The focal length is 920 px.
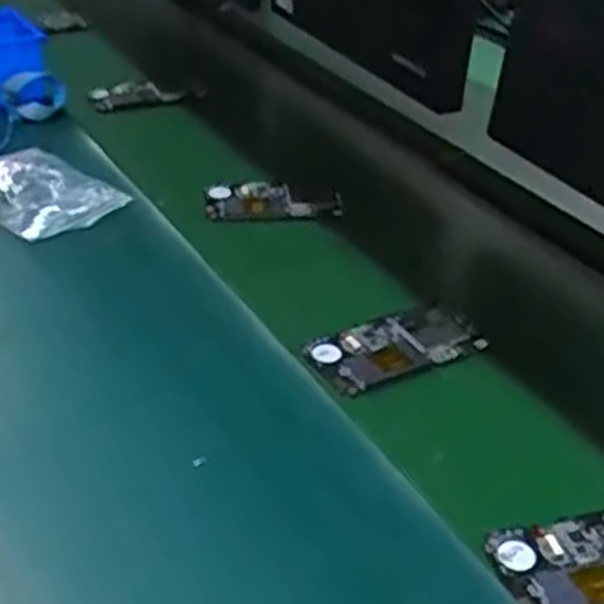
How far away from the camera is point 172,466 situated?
1.766ft

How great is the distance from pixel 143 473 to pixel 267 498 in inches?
2.93

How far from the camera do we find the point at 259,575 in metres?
0.474

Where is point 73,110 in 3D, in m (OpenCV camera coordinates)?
(-0.235, -0.197, 0.951)

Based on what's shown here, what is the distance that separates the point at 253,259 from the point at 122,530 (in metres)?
0.322

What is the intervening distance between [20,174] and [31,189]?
0.058 ft

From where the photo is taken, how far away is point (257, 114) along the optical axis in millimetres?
1519

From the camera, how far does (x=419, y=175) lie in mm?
889

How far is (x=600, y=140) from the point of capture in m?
0.728

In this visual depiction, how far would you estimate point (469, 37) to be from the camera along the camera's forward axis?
901mm

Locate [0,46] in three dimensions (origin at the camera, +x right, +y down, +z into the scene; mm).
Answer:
(-304, -258, 934)

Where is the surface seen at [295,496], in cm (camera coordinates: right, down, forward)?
(-0.3, 11.1, 52.1)

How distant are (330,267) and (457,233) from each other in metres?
0.172

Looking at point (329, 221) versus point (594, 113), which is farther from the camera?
point (329, 221)

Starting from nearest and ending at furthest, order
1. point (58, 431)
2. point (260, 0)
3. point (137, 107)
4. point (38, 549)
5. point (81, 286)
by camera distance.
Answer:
1. point (38, 549)
2. point (58, 431)
3. point (81, 286)
4. point (137, 107)
5. point (260, 0)

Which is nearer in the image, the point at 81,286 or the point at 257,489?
the point at 257,489

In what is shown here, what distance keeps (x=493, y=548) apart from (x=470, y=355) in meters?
0.183

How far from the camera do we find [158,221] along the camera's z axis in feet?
2.499

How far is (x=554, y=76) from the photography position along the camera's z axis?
760 mm

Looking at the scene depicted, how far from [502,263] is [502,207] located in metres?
0.060

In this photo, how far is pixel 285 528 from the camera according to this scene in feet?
1.653

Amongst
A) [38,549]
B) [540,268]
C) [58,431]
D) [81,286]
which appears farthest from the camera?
[540,268]
